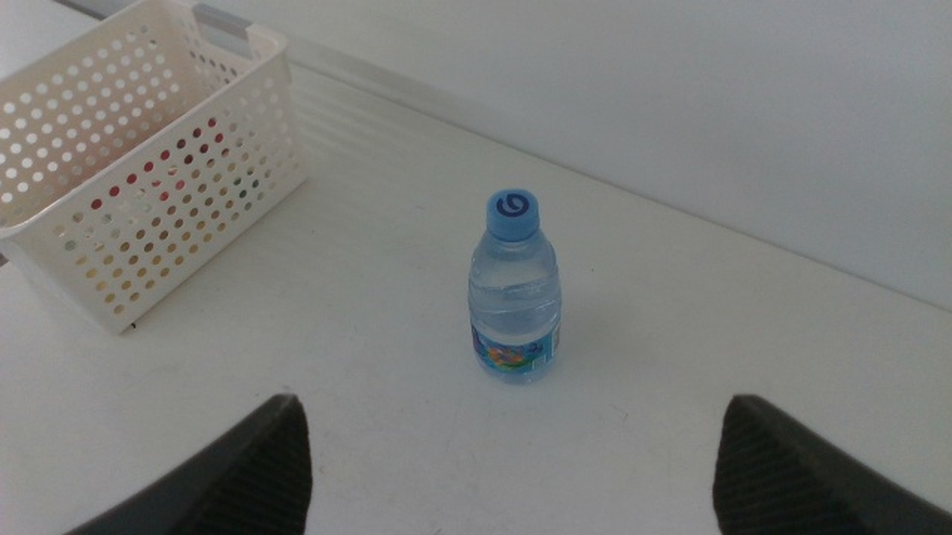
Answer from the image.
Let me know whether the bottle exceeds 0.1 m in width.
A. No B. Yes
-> A
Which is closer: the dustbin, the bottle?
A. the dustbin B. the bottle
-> B
